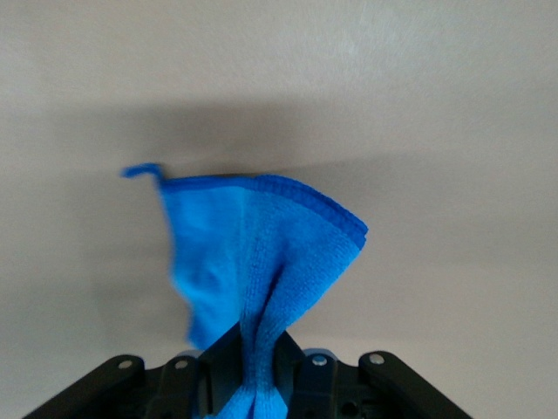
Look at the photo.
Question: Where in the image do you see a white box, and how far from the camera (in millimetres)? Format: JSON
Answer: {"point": null, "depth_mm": null}

Question: Locate the towel and estimate the distance from the camera (millimetres). Format: JSON
Answer: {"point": [262, 254], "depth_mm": 135}

Question: For this image, is the spot at pixel (49,77) less than 90 mm away from the camera? Format: JSON
Answer: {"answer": false}

